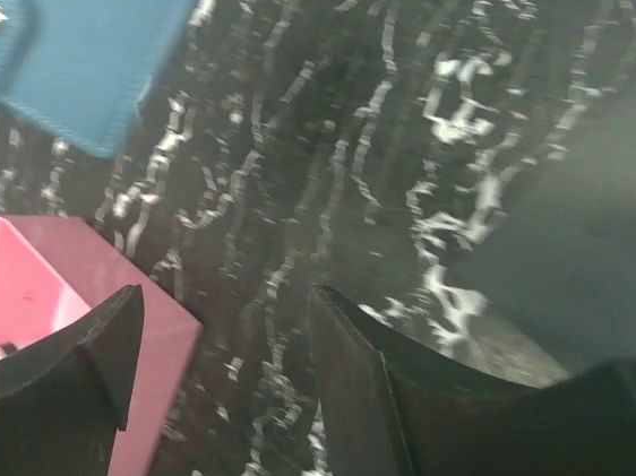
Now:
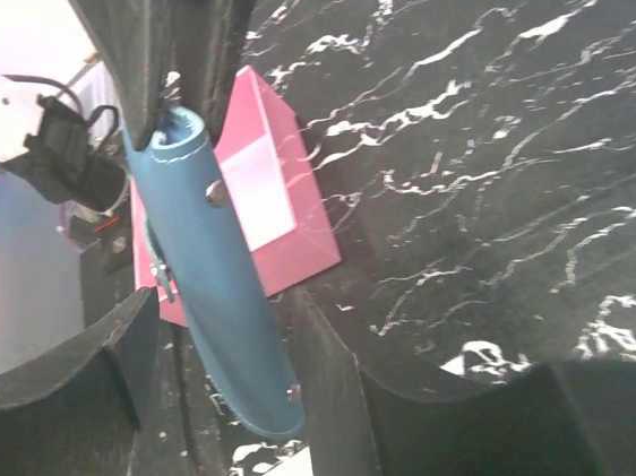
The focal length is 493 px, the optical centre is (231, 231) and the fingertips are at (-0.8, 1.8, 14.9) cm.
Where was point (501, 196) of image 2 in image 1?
[275, 170]
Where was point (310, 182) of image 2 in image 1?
[133, 269]
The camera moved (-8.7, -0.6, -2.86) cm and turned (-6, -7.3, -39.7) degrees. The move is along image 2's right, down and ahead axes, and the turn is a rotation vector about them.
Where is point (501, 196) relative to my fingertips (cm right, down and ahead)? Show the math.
In image 1: (275, 170)
Lens distortion: small
Corrected for the turn = (275, 170) rotated by (6, 7.3, 39.7) degrees = (383, 184)
Disparity in x = 383 − 501 = -118 px
Pixels from centre = 383 − 231 = 152 px
Depth = (focal length × move right − pixels from centre × move ahead) ÷ disparity = (493 × (-8.7) − 152 × (-2.86)) ÷ (-118) = (-4289.1 − (-434.72)) ÷ (-118) = -3854.38 ÷ (-118) = 32.7 cm
Right of the camera ≈ 18.1 cm
Down from the camera ≈ -2.4 cm
From the fingertips = (right, down, depth) − fingertips = (18.1, -2.4, 32.7) − (-0.8, 1.8, 14.9) = (18.9, -4.2, 17.8) cm
Between the fingers? no
